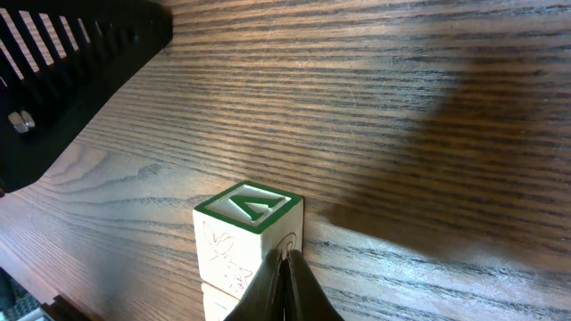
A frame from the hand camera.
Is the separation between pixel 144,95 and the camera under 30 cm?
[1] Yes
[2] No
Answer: [1] Yes
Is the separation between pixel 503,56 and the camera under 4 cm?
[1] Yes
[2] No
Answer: [2] No
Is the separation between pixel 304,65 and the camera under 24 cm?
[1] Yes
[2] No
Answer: [1] Yes
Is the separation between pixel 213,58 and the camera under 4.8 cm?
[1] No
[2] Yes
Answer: [1] No
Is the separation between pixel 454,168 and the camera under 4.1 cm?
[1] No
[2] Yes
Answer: [1] No
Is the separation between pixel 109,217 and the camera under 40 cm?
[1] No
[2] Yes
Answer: [2] Yes
